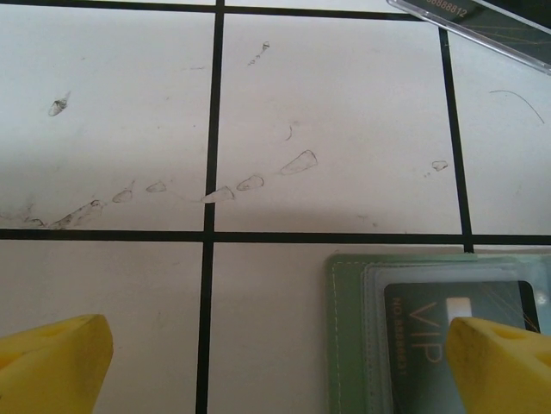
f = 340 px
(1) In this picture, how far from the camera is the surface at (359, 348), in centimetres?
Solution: Looks like 11.9 cm.
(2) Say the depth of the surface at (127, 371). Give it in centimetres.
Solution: The depth is 11.6 cm.
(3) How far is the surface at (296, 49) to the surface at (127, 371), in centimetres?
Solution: Looks like 14.1 cm.
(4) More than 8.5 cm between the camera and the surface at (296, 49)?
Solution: Yes.
